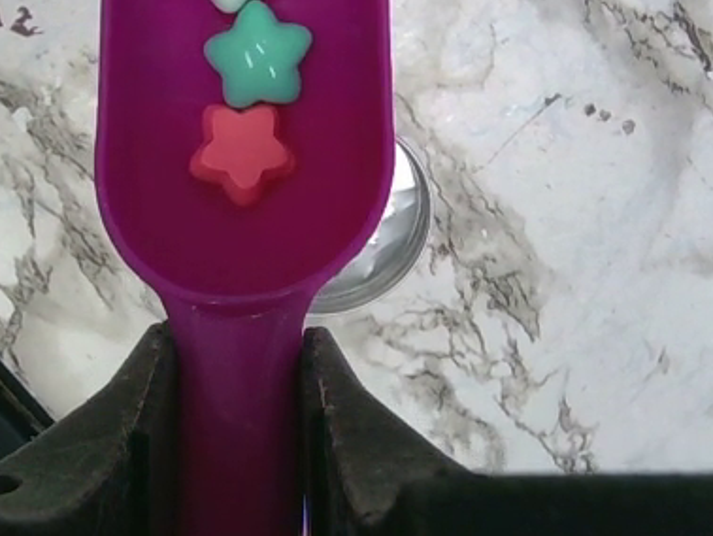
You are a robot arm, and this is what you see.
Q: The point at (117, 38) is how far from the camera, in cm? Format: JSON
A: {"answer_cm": 14.7}
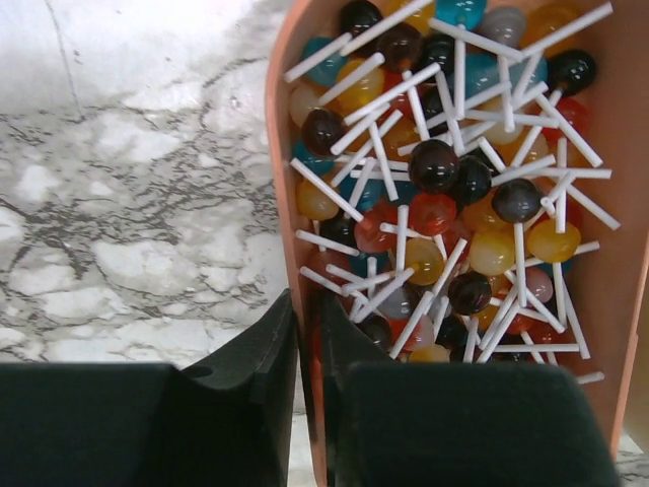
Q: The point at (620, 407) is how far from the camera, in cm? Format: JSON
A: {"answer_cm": 13.0}
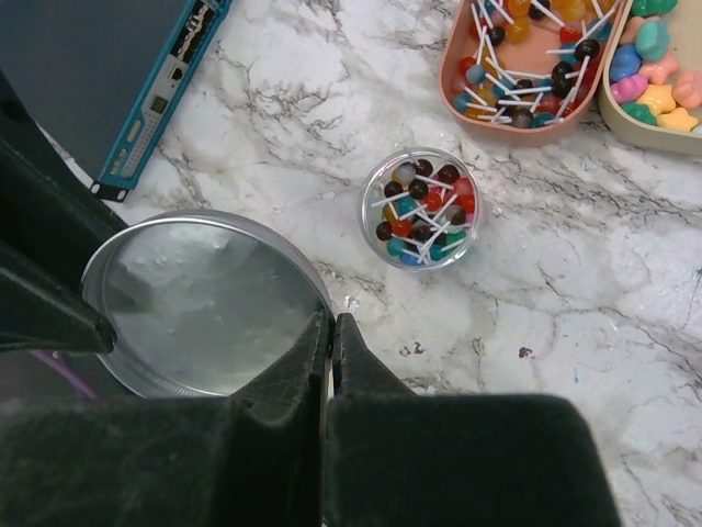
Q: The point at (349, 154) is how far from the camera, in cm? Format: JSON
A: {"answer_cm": 37.3}
